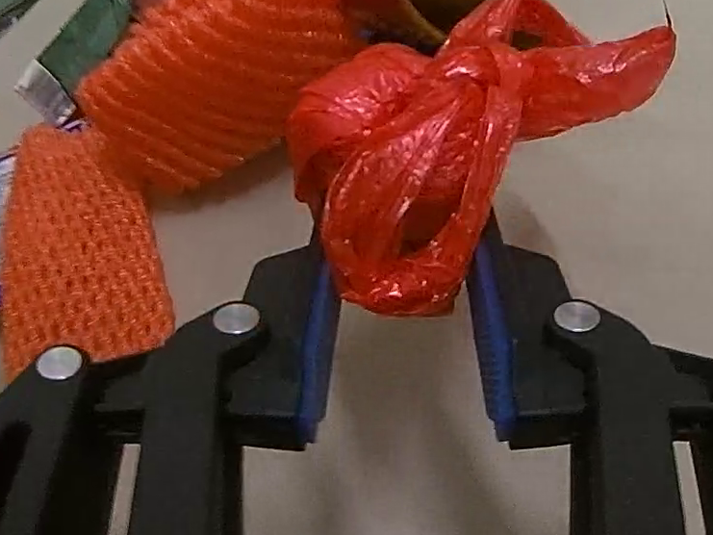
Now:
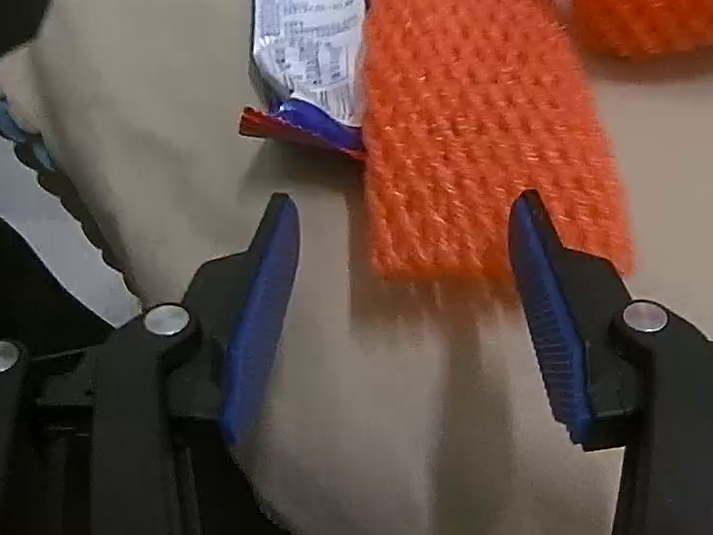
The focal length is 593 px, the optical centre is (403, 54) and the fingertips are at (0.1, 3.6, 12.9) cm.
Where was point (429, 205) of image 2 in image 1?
[27, 345]
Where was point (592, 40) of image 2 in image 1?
[163, 188]
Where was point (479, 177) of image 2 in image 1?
[54, 326]
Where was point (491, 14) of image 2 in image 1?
[73, 197]
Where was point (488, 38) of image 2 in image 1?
[68, 218]
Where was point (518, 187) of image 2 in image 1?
[73, 324]
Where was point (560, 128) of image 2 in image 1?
[110, 274]
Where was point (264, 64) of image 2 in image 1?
out of view
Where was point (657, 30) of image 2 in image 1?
[188, 169]
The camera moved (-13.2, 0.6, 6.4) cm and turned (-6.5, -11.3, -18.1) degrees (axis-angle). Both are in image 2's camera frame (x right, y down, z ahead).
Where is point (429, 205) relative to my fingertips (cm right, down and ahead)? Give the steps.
In image 1: (27, 345)
Lens distortion: too large to triangulate
Depth by eye ~ 13.5 cm
Right of the camera = (x - centre x) * depth / focal length = (429 - 403) * 13.5 / 593 = 0.6 cm
Down from the camera = (y - centre y) * depth / focal length = (205 - 54) * 13.5 / 593 = 3.4 cm
From the fingertips = (right, down, depth) - fingertips = (0.6, 3.4, 13.5) - (0.1, 3.6, 12.9) = (0.5, -0.2, 0.6) cm
Is that point where the fingertips would close? maybe
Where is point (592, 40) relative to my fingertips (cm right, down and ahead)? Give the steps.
In image 1: (163, 188)
Lens distortion: too large to triangulate
Depth by eye ~ 20.0 cm
Right of the camera ~ 6.6 cm
Down from the camera ~ -0.5 cm
From the fingertips = (right, down, depth) - fingertips = (6.6, -0.5, 20.0) - (0.1, 3.6, 12.9) = (6.5, -4.1, 7.1) cm
Is that point where the fingertips would close? no
